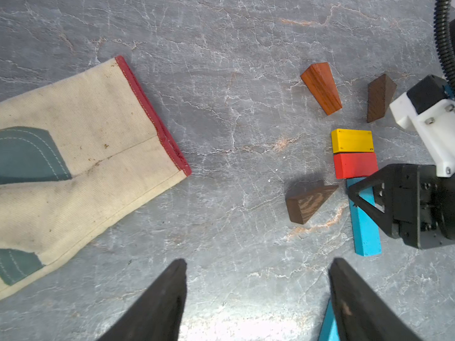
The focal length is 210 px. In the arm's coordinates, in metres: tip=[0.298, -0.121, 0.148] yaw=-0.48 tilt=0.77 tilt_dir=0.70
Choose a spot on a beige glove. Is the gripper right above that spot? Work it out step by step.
Beige glove: at (50, 174)
Going straight down, the gripper lands at: (209, 233)
Error right in the image ~ -0.138 m
Error up in the image ~ 0.050 m
Image right, in the arm's axes = (cos(yaw), sin(yaw)) = (cos(-0.48), sin(-0.48)) = (0.887, -0.462)
Image up, in the arm's axes = (-sin(yaw), cos(yaw)) = (0.462, 0.887)
Move = error right * image right + error up * image up = -0.138 * (0.887, -0.462) + 0.050 * (0.462, 0.887) = (-0.099, 0.108) m
Target = tip + move = (0.298, -0.121) + (-0.099, 0.108) = (0.199, -0.013) m
Length of the move = sqrt((-0.099)**2 + 0.108**2) = 0.147 m
Lined up (within 0.02 m)? 0.147 >= 0.02, so no
